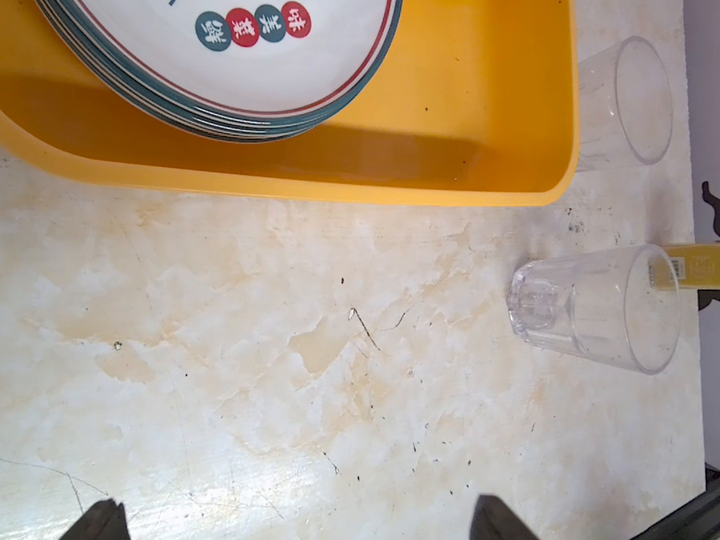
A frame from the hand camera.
Query: what is distance of pixel <599, 78> to the camera
Result: ~13.4 inches
Query: I'm wondering how far pixel <583, 287> is from pixel <48, 209>.
Result: ~13.1 inches
Query: Need depth of pixel <583, 287> from the camera.
Result: ~13.6 inches
Query: Quick one: depth of pixel <3, 461>?
Result: ~7.2 inches
Query: Depth estimate for pixel <48, 209>, please.
Result: ~7.6 inches
Query: How much distance lies between pixel <599, 78> and pixel <491, 81>, point to point?
Result: ~2.8 inches
